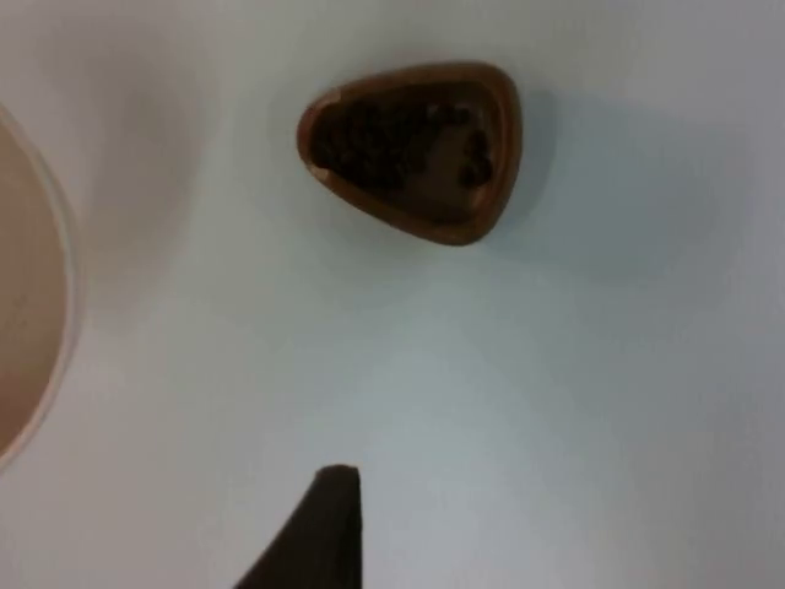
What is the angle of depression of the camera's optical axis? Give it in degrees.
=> roughly 84 deg
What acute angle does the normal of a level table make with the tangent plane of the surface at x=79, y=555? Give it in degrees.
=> roughly 90 deg
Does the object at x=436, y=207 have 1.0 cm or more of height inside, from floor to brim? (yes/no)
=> yes
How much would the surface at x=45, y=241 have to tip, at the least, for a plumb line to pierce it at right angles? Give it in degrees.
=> roughly 1 deg
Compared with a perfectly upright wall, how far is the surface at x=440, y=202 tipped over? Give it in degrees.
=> roughly 71 deg
